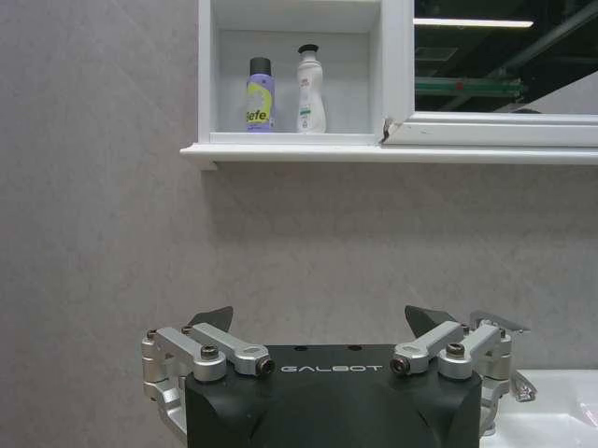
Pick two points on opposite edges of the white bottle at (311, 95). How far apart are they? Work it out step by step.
Real size ≈ 14.0 cm
Opposite edges: (311, 45), (311, 133)
Size in pixels = 133 − 45 = 88 px
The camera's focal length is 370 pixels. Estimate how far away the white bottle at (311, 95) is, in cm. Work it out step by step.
Distance = focal length × real size / size in pixels = 370 × 14.0 / 88 = 58.9 cm
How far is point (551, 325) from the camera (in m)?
0.675
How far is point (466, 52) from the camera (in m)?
0.589
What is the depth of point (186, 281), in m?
0.648
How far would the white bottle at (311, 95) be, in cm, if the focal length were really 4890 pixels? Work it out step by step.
Distance = focal length × real size / size in pixels = 4890 × 14.0 / 88 = 778.0 cm
